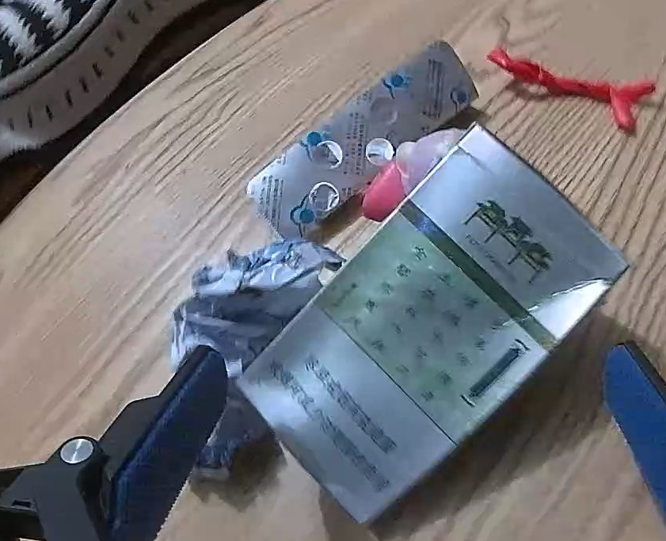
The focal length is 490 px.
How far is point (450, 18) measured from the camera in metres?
0.26

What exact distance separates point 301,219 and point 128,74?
62.8 cm

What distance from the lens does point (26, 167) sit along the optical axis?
59.3 centimetres

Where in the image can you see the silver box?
[431,318]

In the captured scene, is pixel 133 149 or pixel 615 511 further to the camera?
pixel 133 149

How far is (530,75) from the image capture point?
0.20 metres

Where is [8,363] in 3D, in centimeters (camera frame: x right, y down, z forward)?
(-16.6, 5.1, 20.4)

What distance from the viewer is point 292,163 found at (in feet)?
0.60

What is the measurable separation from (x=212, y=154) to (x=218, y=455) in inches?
6.17

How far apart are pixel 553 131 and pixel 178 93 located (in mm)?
229

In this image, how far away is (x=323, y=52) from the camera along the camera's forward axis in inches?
10.71

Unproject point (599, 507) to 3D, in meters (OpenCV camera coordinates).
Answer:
(0.071, 0.070, 0.111)

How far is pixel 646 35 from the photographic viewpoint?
0.693 ft

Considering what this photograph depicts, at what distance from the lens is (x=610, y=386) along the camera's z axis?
0.333 ft

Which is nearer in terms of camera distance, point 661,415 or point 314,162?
point 661,415

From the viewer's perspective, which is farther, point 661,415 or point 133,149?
point 133,149

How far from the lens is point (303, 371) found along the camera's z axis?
12.8cm

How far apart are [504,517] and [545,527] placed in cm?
1.2
